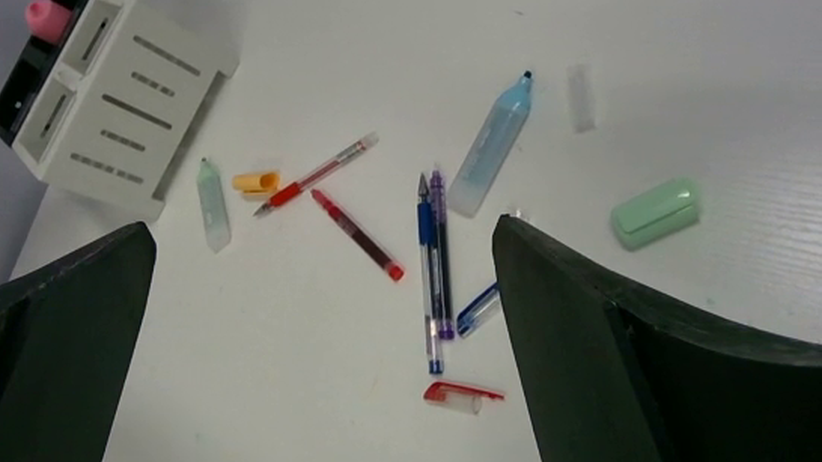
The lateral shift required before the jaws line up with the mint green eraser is 17.6cm right.
